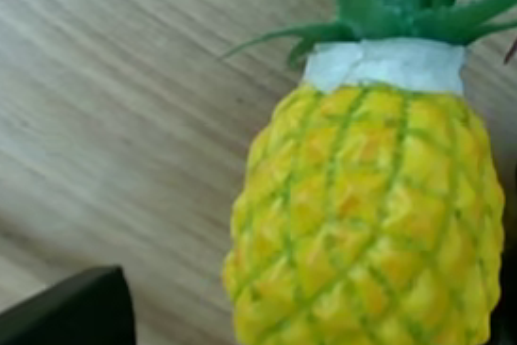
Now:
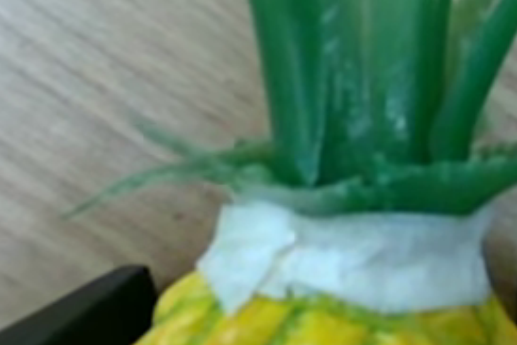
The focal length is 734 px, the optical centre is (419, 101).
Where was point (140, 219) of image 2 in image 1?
[214, 102]
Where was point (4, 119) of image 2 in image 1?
[125, 36]
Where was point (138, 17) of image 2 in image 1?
out of view
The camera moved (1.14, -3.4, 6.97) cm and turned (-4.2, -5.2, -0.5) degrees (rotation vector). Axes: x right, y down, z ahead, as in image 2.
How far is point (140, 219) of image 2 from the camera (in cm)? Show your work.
Same point in image 1: (214, 102)
Lens distortion: small
Without the rotation = (214, 102) rotated by (4.2, 5.2, 0.5) degrees = (284, 47)
Disparity in y = 47 - 219 = -172 px
Pixels from centre = 47 - 101 = -54 px
Depth = (focal length * move down - pixels from centre * move ahead) / disparity = (734 * (-3.4) - (-54) * 6.97) / (-172) = (-2495.6 - (-376.38)) / (-172) = -2119.22 / (-172) = 12.3 cm
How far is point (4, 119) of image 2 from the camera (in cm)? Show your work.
Same point in image 1: (125, 36)
Lens distortion: small
Without the rotation = (125, 36) rotated by (4.2, 5.2, 0.5) degrees = (198, -18)
Disparity in x = 198 - 4 = 194 px
Pixels from centre = 198 - 419 = -221 px
Depth = (focal length * move right - pixels from centre * move ahead) / disparity = (734 * 1.14 - (-221) * 6.97) / 194 = (836.76 - (-1540.37)) / 194 = 2377.13 / 194 = 12.3 cm
